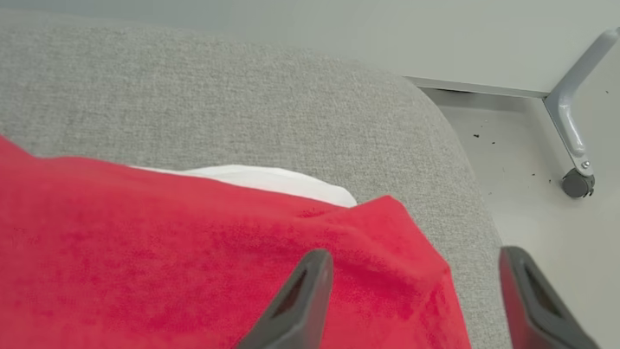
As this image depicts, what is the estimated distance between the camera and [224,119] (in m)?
0.24

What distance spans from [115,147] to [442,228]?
0.538 feet

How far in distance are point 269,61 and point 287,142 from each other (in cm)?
6.7

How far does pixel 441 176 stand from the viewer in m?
0.26

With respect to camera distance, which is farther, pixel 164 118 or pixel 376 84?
pixel 376 84

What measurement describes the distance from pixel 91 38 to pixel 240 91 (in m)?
0.08

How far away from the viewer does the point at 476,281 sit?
21.3 cm

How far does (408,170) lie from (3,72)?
201 millimetres

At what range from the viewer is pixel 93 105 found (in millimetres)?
220

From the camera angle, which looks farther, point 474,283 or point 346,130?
point 346,130

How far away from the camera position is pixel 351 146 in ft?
0.83

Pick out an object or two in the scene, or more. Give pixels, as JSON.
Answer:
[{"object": "grey leg", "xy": [566, 122]}]

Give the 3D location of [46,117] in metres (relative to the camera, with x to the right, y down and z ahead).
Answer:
(-0.111, -0.024, 0.209)

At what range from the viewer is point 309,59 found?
29.2 centimetres

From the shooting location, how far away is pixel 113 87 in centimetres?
23.1

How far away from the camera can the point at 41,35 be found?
0.24 metres

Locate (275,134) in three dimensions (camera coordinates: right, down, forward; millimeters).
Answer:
(-17, -21, 241)
